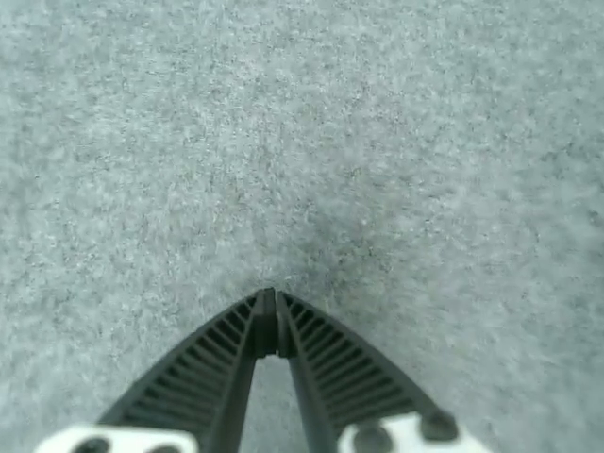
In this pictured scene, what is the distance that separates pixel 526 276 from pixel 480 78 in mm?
148

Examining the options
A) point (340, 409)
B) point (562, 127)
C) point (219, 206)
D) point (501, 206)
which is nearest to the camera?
point (340, 409)

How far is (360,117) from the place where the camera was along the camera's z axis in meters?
0.283

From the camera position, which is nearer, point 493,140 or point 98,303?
point 98,303

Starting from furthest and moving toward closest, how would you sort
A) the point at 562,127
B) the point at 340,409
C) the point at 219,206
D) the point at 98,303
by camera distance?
the point at 562,127 > the point at 219,206 > the point at 98,303 > the point at 340,409

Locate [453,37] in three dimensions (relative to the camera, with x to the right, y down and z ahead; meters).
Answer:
(0.115, -0.144, 0.324)

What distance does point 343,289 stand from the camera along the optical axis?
0.242 m

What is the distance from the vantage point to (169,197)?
23.9cm

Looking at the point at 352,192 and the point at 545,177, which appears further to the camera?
the point at 545,177

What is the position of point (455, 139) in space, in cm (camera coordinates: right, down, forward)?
(10.6, -6.0, 29.2)

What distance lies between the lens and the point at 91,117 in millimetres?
247

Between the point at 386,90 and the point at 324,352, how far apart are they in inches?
9.30

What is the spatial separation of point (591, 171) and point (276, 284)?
0.243 m

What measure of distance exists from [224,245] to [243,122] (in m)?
0.081

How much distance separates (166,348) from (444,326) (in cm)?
15.3

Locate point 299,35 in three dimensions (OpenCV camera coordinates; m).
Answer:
(-0.001, -0.133, 0.297)

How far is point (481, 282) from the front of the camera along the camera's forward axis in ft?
0.851

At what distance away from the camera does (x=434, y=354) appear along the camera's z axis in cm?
23.9

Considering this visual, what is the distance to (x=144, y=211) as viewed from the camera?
0.234 m

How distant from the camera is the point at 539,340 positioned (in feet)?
0.833

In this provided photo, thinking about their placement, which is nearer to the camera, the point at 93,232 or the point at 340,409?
the point at 340,409

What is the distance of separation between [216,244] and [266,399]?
8.5 cm

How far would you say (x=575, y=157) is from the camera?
30.7 cm
